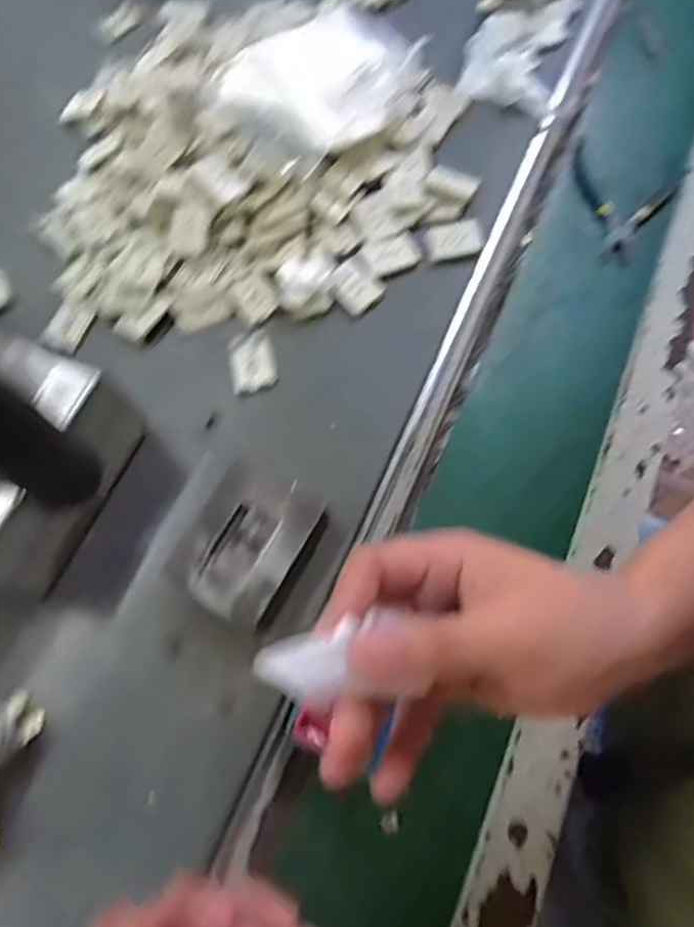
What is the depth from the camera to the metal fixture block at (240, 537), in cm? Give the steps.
Opposite edges: (290, 486), (212, 615)
Physical size across the view ~ 9.1 cm
Apparent size = sqrt((290 - 212)**2 + (615 - 486)**2) = 151 px
Focal length ~ 630 px
Depth = focal length * physical size / apparent size = 630 * 9.1 / 151 = 38.0 cm
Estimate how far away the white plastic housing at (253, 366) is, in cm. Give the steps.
Opposite edges: (253, 331), (253, 394)
Physical size across the view ~ 4.4 cm
Apparent size = 394 - 331 = 63 px
Depth = focal length * physical size / apparent size = 630 * 4.4 / 63 = 44.0 cm
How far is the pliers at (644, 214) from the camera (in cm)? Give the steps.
Opposite edges: (571, 153), (670, 203)
Physical size across the view ~ 9.2 cm
Apparent size = sqrt((670 - 571)**2 + (203 - 153)**2) = 111 px
Depth = focal length * physical size / apparent size = 630 * 9.2 / 111 = 52.2 cm
